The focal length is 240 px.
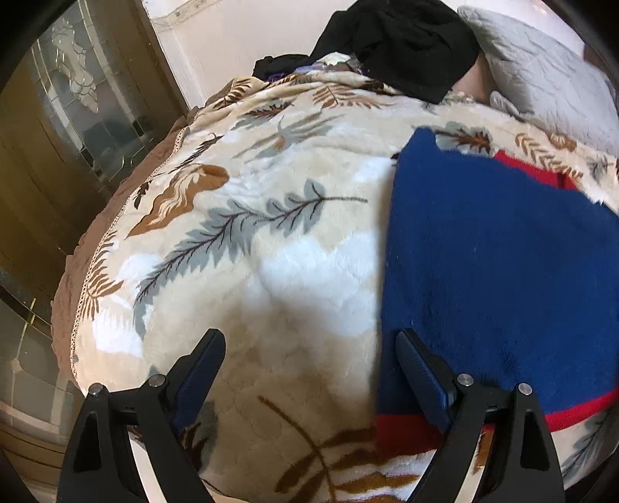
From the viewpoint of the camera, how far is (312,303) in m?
0.144

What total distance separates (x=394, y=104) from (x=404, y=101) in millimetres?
36

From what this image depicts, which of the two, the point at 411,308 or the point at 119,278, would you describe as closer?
the point at 411,308

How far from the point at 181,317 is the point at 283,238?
0.100 m

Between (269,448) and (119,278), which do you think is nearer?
(269,448)

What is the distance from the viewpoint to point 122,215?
0.945 feet

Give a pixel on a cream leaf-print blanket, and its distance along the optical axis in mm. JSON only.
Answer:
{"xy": [232, 232], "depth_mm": 189}

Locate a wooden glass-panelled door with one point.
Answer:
(77,135)

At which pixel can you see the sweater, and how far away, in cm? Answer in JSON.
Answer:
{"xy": [503, 271], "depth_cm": 10.8}

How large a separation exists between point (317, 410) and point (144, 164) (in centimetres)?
55.8

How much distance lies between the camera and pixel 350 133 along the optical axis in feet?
0.837

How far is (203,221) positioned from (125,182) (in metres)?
0.359

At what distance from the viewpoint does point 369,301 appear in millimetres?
139

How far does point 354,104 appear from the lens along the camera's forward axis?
0.339m

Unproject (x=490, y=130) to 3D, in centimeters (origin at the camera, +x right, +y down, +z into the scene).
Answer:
(30.9, -23.2, 26.2)

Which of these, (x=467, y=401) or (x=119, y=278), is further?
(x=119, y=278)

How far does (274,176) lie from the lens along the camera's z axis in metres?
0.234

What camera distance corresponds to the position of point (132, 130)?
61.5 centimetres

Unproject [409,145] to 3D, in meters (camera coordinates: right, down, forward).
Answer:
(0.092, -0.110, 0.182)

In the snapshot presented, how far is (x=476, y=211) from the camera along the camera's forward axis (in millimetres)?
136
